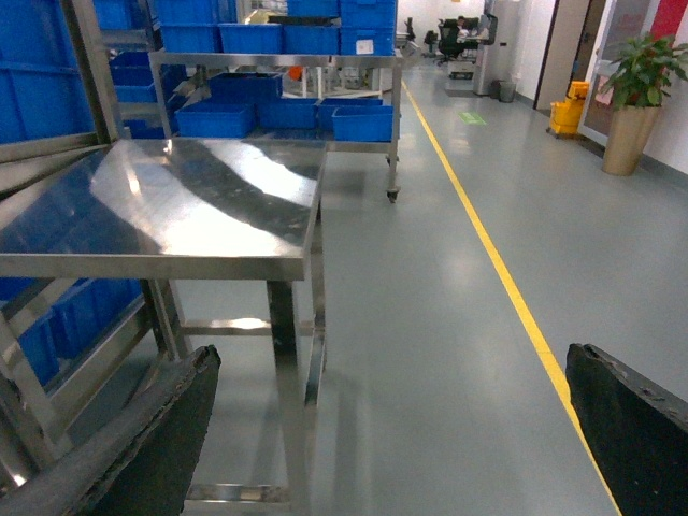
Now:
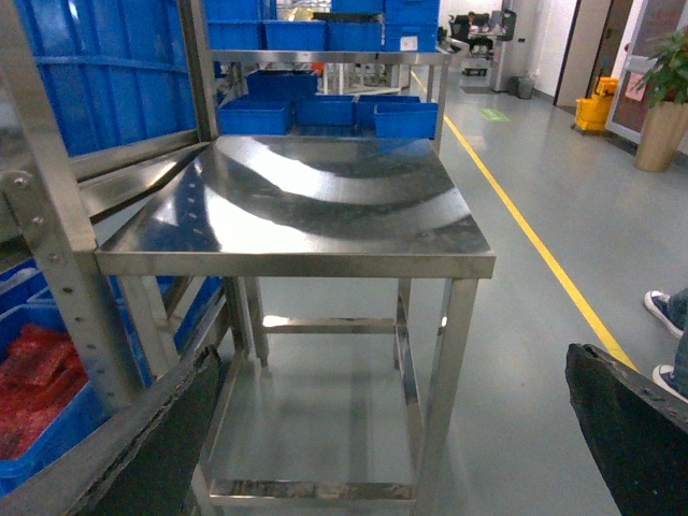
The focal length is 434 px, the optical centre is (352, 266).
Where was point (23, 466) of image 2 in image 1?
out of view
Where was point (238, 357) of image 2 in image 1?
[159, 358]
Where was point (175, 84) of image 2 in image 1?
[71, 86]
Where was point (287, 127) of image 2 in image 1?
[248, 130]
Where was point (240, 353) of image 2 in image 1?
[162, 354]
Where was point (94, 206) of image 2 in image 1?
out of view
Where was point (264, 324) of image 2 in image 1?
[183, 325]
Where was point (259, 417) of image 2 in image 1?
hidden
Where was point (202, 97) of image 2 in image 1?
[96, 100]
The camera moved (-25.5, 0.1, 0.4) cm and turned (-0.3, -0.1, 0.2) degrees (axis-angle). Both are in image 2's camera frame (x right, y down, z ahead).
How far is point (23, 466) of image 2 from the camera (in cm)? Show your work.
Match in image 1: out of view, so can't triangulate
Depth: about 61.4 cm
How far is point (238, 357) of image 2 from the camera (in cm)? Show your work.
Match in image 1: (159, 358)
Lens distortion: small
Without the rotation = (159, 358) rotated by (0.3, 0.1, -0.2) degrees = (160, 356)
Shift in x = 160 - 238 = -78 px
Pixels from centre = 160 - 352 = -192 px
Depth = (focal length * move right - pixels from centre * move ahead) / shift = (434 * (-25.5) - (-192) * 0.4) / (-78) = (-11067 - (-76.8)) / (-78) = -10990.2 / (-78) = 140.9 cm
